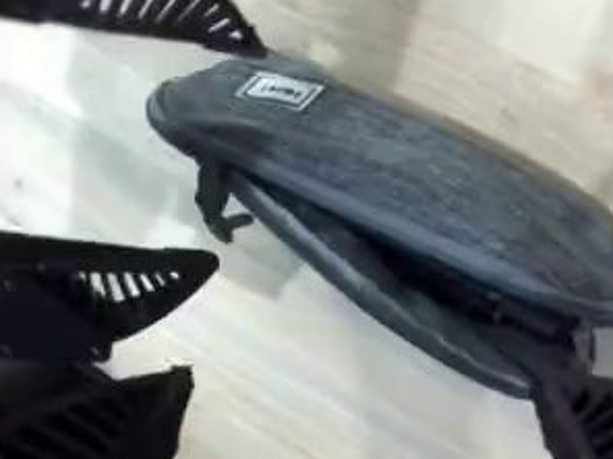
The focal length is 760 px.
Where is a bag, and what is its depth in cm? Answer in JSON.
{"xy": [404, 168], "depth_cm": 30.4}
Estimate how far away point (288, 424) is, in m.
0.456
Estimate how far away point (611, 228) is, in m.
0.328
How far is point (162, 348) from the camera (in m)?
0.486
